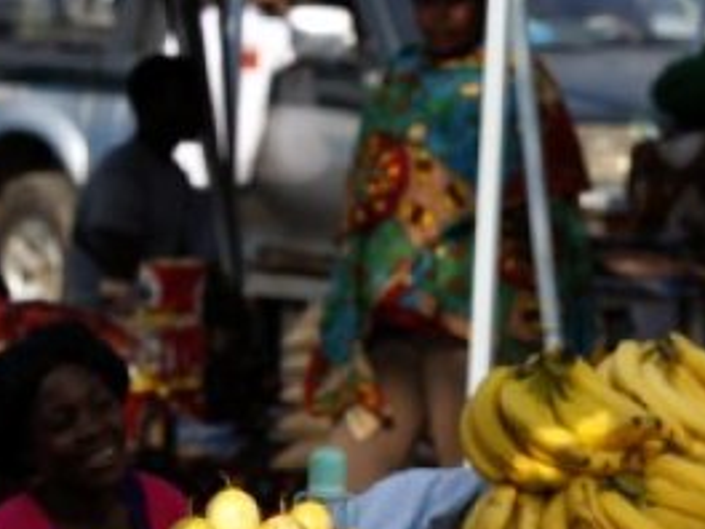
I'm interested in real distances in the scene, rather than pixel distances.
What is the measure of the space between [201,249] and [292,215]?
3.02 meters

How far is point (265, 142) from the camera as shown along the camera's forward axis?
16.0 metres

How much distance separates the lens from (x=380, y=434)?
9.75 m

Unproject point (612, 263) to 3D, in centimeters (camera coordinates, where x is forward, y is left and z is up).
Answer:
(1205, -92, 1)

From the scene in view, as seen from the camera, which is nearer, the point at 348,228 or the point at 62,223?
the point at 348,228

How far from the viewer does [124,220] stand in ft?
41.5

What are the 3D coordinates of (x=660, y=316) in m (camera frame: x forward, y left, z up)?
(12.63, -1.14, -0.19)

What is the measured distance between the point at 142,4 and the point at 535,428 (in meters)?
11.7

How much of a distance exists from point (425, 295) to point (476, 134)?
0.47 m

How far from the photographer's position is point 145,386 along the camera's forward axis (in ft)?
36.8

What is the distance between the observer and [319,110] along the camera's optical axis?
16061mm

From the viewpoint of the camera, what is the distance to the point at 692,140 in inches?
497

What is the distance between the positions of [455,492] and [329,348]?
3.10 meters

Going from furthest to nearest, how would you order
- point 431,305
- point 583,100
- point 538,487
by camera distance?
point 583,100, point 431,305, point 538,487

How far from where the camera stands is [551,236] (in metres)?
9.86

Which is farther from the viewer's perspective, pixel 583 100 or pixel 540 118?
pixel 583 100

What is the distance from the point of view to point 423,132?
954cm

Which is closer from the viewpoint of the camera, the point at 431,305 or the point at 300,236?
the point at 431,305

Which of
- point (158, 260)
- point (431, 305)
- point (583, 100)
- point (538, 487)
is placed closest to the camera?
point (538, 487)

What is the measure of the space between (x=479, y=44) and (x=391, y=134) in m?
0.38

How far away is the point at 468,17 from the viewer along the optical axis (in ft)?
31.4

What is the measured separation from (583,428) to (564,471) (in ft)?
0.30

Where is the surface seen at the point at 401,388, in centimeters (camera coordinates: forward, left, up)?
(976, -14, -36)
